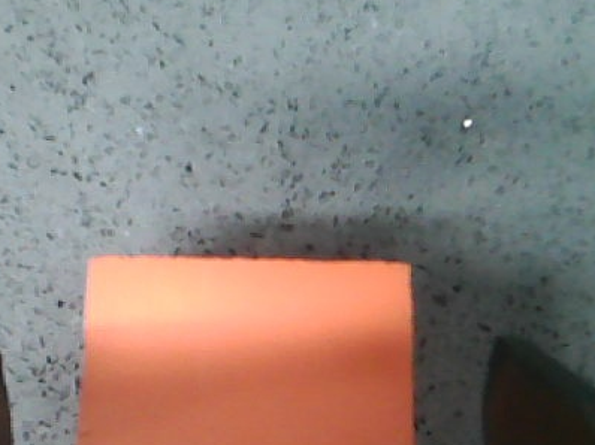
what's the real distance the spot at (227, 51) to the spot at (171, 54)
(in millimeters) 16 millimeters
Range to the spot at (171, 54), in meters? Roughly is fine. 0.21 meters
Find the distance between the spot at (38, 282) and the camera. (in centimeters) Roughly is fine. 19 centimeters
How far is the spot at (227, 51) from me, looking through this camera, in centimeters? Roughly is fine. 21 centimeters
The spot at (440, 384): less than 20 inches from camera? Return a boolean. True
